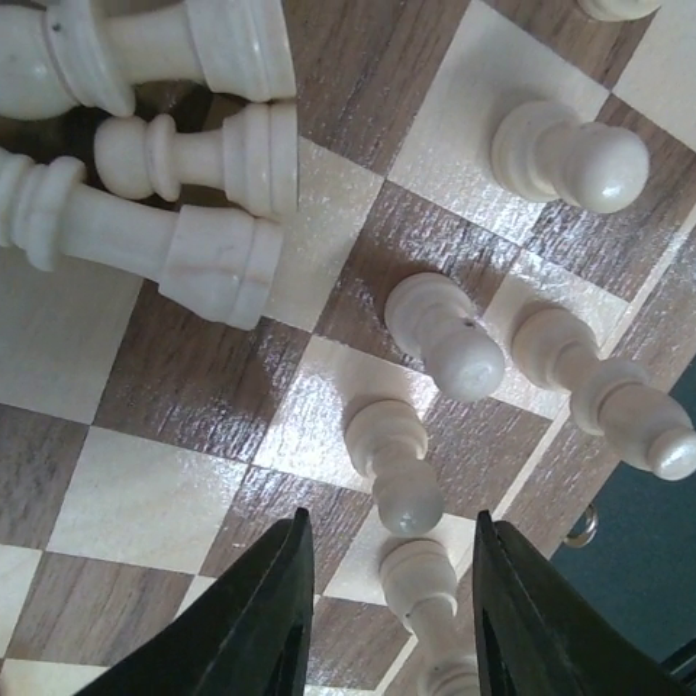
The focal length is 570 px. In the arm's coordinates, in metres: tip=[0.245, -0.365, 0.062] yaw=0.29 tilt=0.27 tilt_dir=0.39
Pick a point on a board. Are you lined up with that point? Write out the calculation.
Board: pixel (13, 335)
Where the gripper would land: (394, 542)
Offset right in the picture ~ -0.057 m
Offset up in the picture ~ 0.035 m
Picture right, in the arm's axes = (cos(yaw), sin(yaw)) = (cos(0.29), sin(0.29)) = (0.958, 0.286)
Picture up, in the arm's axes = (-sin(yaw), cos(yaw)) = (-0.286, 0.958)
Move = offset right * picture right + offset up * picture up = -0.057 * (0.958, 0.286) + 0.035 * (-0.286, 0.958) = (-0.065, 0.017) m
Target = tip + move = (0.245, -0.365) + (-0.065, 0.017) = (0.180, -0.348) m
Distance to move = sqrt((-0.065)**2 + 0.017**2) = 0.067 m
Lined up (within 0.02 m)? 0.067 >= 0.02, so no
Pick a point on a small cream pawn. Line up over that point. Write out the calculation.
Small cream pawn: pixel (424, 580)
Where the gripper would land: (394, 542)
Offset right in the picture ~ 0.012 m
Offset up in the picture ~ -0.027 m
Picture right, in the arm's axes = (cos(yaw), sin(yaw)) = (cos(0.29), sin(0.29)) = (0.958, 0.286)
Picture up, in the arm's axes = (-sin(yaw), cos(yaw)) = (-0.286, 0.958)
Move = offset right * picture right + offset up * picture up = 0.012 * (0.958, 0.286) + (-0.027) * (-0.286, 0.958) = (0.019, -0.022) m
Target = tip + move = (0.245, -0.365) + (0.019, -0.022) = (0.264, -0.387) m
Distance to move = sqrt(0.019**2 + (-0.022)**2) = 0.029 m
Lined up before the move (within 0.02 m)? 0.029 >= 0.02, so no
